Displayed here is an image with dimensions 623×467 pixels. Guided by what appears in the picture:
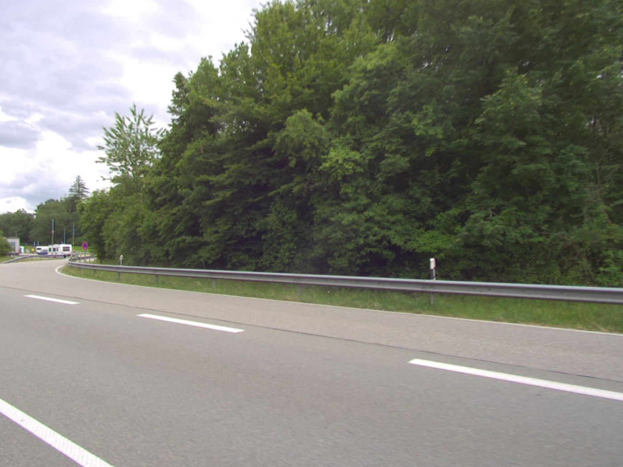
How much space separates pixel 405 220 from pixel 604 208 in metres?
4.88

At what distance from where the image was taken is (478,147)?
14.5m

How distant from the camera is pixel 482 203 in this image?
13.0m

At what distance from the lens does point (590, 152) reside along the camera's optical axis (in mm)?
12239

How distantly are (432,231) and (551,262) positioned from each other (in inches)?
123

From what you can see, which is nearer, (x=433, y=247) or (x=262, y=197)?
(x=433, y=247)

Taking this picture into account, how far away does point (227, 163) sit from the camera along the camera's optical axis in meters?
18.7

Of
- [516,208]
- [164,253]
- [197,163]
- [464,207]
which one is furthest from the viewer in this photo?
[164,253]

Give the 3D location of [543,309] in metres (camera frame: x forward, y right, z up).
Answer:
(9.96, 4.80, -1.55)

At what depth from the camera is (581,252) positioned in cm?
1216

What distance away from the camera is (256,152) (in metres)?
20.0

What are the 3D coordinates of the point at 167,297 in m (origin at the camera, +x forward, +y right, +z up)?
(13.44, -4.47, -1.92)

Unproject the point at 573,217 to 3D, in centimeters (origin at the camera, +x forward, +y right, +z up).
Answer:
(1346, 727, 43)

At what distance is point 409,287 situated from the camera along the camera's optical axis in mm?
11377

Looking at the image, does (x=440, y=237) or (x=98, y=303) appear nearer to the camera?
(x=98, y=303)

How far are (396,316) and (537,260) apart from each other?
218 inches

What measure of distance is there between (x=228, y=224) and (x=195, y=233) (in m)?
5.44

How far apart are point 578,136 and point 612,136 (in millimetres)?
1190

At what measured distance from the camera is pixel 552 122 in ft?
37.6

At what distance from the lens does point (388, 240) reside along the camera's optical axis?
1350 centimetres

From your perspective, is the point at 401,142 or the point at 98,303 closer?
the point at 98,303

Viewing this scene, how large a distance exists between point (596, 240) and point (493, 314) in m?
3.98

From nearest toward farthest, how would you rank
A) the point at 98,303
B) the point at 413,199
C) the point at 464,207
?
the point at 98,303
the point at 464,207
the point at 413,199
